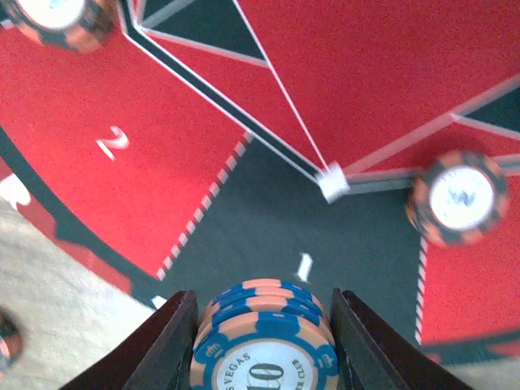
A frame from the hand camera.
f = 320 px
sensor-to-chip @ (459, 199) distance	13.7 cm
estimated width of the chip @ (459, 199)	4.3 cm
